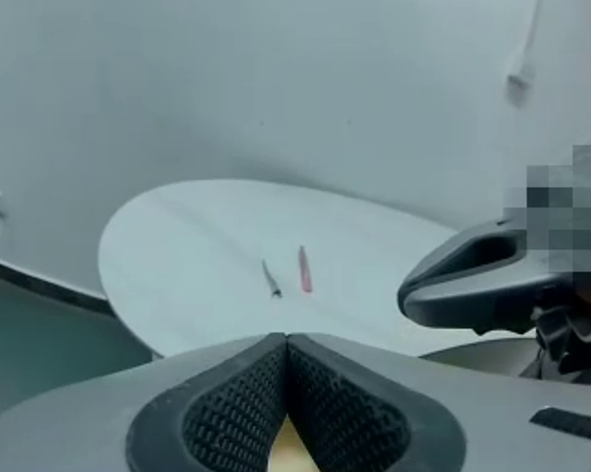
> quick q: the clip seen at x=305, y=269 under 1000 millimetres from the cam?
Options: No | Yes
Yes
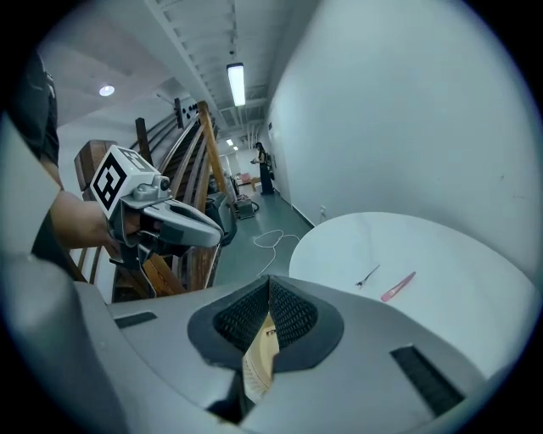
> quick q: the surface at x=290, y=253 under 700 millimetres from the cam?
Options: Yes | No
No
